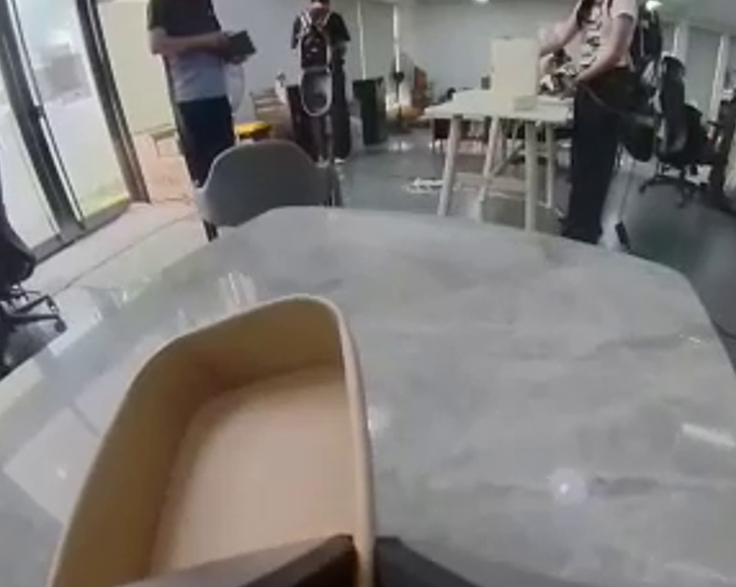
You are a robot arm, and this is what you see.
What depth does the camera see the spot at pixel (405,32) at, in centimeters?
549.8 centimeters.
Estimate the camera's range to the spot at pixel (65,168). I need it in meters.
2.847 meters.
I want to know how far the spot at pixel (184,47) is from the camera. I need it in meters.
1.848 meters.
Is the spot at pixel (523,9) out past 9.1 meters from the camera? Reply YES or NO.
NO.
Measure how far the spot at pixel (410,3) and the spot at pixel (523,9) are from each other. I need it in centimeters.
164.7 centimeters.
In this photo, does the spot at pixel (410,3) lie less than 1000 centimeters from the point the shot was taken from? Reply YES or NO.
YES.
